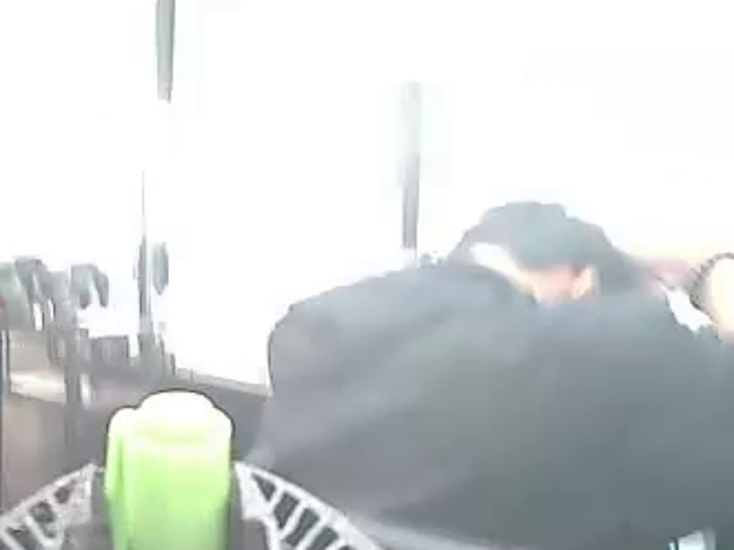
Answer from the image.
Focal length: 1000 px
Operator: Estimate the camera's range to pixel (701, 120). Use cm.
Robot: roughly 196.0 cm
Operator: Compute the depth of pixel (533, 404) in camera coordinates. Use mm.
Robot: roughly 709 mm
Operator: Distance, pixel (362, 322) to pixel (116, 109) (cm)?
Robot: roughly 213.0 cm
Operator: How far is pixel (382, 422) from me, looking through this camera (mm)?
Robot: roughly 729 mm
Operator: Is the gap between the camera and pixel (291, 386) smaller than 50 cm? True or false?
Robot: false
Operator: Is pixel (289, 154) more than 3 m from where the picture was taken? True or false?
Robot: false
